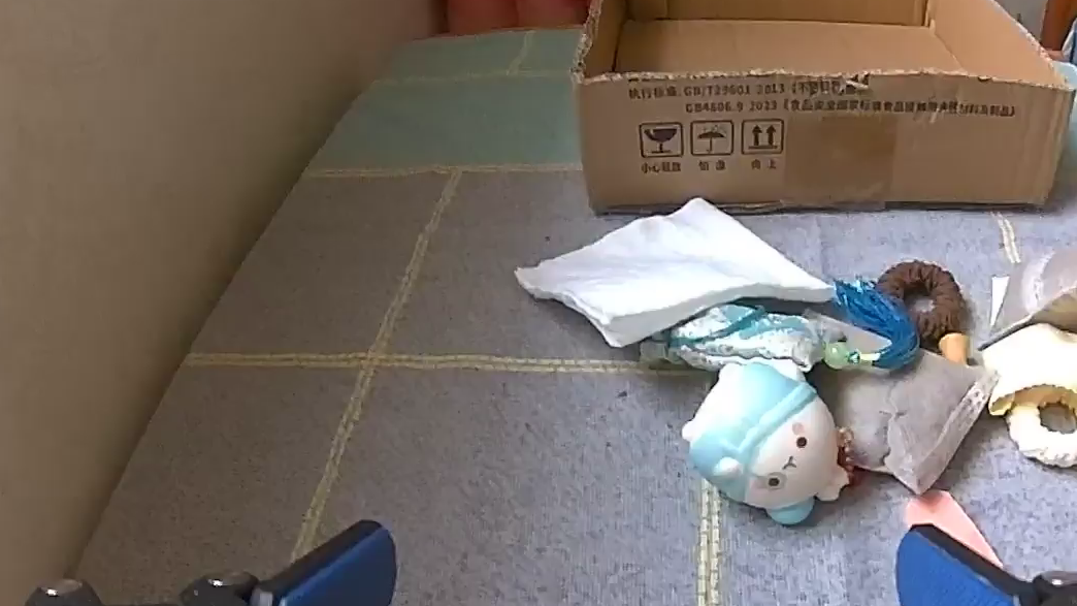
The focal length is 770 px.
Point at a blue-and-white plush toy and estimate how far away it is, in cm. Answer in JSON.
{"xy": [761, 435], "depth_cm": 23.6}
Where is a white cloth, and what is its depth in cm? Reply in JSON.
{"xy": [647, 276], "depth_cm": 31.1}
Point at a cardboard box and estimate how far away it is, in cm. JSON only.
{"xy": [745, 75], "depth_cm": 33.2}
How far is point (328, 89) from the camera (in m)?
0.52
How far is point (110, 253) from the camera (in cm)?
28.7
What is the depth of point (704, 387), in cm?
30.4
